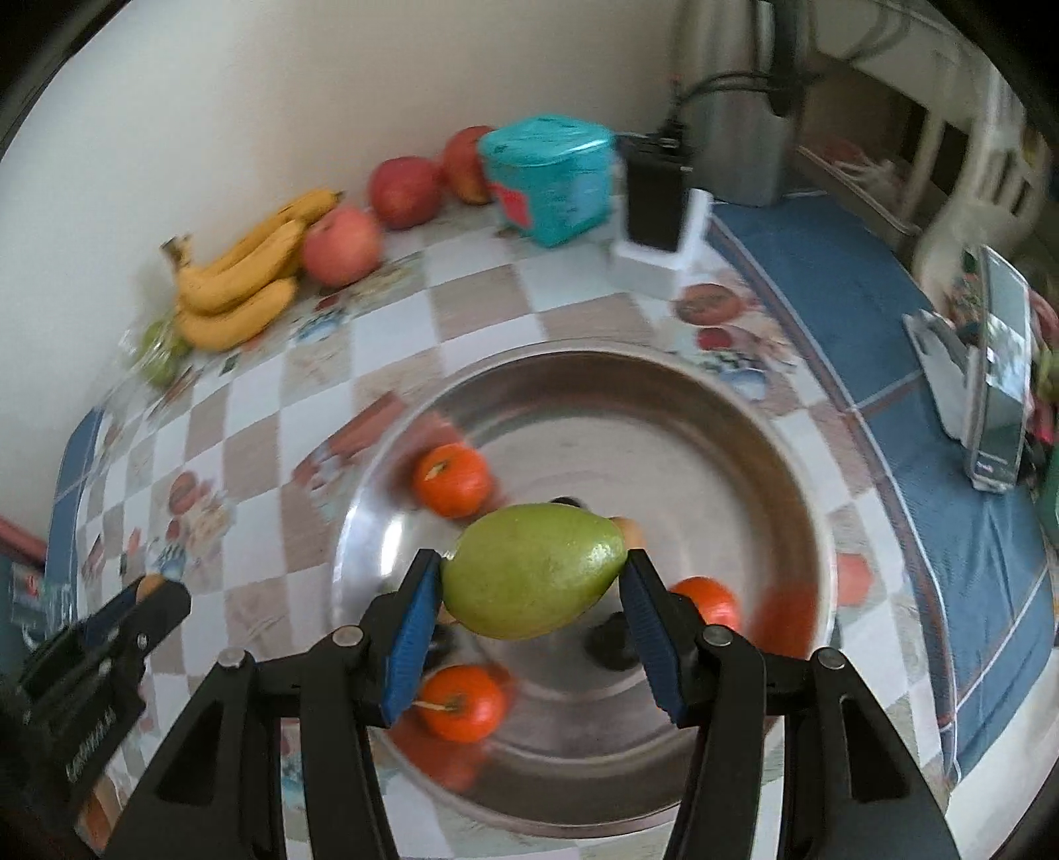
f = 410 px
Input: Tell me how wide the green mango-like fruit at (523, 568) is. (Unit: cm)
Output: Roughly 5.0cm.
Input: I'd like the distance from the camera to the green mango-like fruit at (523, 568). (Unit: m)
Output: It's roughly 0.102m from the lens.
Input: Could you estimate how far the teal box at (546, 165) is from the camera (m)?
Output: I'd estimate 0.217m.
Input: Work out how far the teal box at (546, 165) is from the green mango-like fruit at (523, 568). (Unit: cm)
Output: Around 24.8cm.
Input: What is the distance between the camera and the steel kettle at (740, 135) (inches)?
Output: Roughly 9.3in from the viewpoint.
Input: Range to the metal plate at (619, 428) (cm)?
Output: 21.2cm from the camera.
